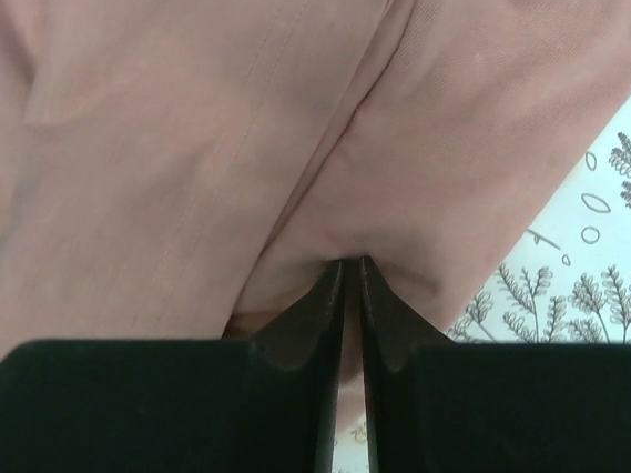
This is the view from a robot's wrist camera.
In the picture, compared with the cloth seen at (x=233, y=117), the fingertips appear lower.
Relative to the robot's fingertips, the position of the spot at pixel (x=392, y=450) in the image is lower.
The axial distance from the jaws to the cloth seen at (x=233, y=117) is 2.0 cm.
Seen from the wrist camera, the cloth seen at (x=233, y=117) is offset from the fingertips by 3.4 cm to the left.
